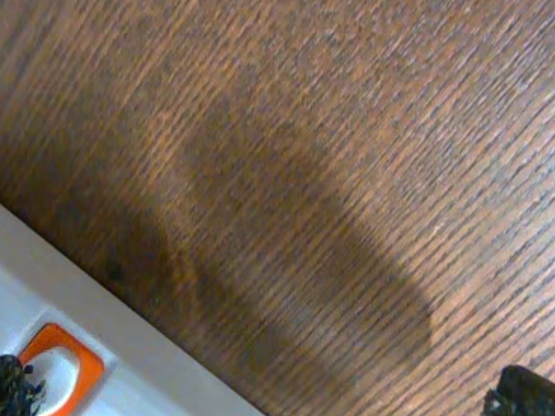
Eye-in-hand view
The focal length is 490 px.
Quick one: depth of the spot at <98, 320>?
Options: 223 mm | 105 mm
105 mm
Depth-wise, which is further back, the spot at <352, 21> or the spot at <177, 306>?
Options: the spot at <177, 306> | the spot at <352, 21>
the spot at <177, 306>
Need depth of the spot at <153, 106> from the camera.
Options: 71 mm | 106 mm
106 mm
For this image, determine the depth of the spot at <246, 275>.
Options: 226 mm | 114 mm
114 mm
